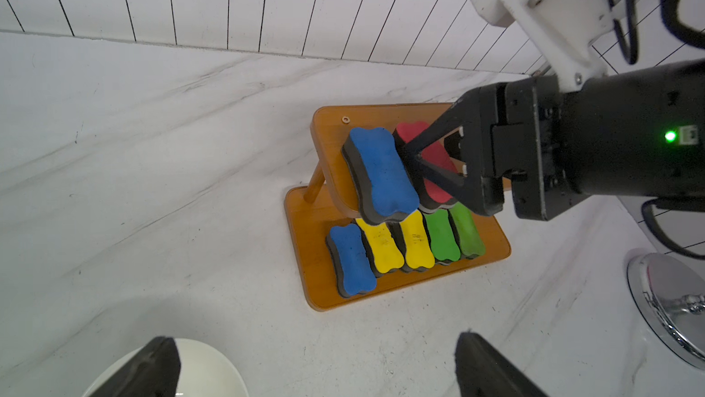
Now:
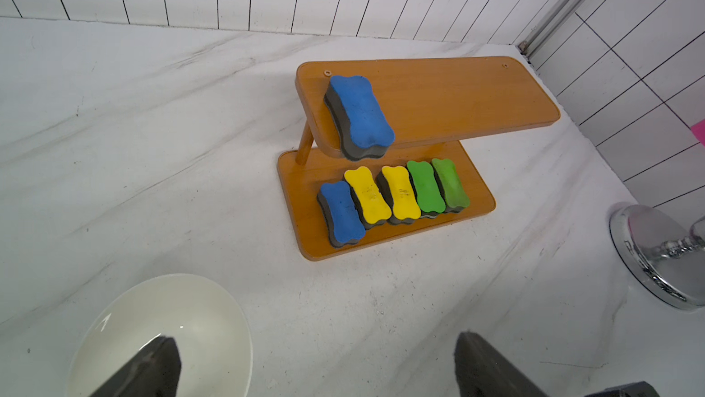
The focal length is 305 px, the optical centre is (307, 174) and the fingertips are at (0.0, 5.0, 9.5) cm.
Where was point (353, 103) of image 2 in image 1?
[374, 161]
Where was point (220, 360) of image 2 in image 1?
out of view
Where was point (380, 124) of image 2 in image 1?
[403, 187]
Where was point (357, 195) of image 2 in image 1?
[368, 241]
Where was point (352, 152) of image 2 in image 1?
[371, 217]
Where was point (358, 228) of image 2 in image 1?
[369, 278]
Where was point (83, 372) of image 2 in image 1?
out of view
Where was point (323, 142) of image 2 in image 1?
[339, 200]
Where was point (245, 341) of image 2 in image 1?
out of view
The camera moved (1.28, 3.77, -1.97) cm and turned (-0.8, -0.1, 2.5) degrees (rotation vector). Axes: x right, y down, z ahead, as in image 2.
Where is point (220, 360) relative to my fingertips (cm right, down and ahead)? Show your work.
Same point in image 1: out of view, so can't triangulate
Depth ≈ 25.7 cm
Right of the camera ≈ -7.4 cm
Down from the camera ≈ 14.7 cm
Offset = (right, down, depth) − fingertips = (-7.4, 14.7, 25.7) − (0.0, 5.0, 9.5) = (-7.4, 9.7, 16.2) cm
If I closed now, would that point be between the fingertips? no
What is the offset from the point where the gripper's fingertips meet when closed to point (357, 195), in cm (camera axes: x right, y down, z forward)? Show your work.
Same point in image 1: (368, 241)
Lens distortion: small, but non-square pixels can throw off triangulation
Depth ≈ 35.6 cm
Right of the camera = (x − centre x) × depth / focal length = (357 − 307) × 35.6 / 305 = 5.8 cm
Down from the camera = (y − centre y) × depth / focal length = (195 − 174) × 35.6 / 305 = 2.5 cm
Offset = (right, down, depth) − fingertips = (5.8, 2.5, 35.6) − (0.0, 5.0, 9.5) = (5.8, -2.5, 26.1) cm
If I closed now, would that point be between the fingertips? no
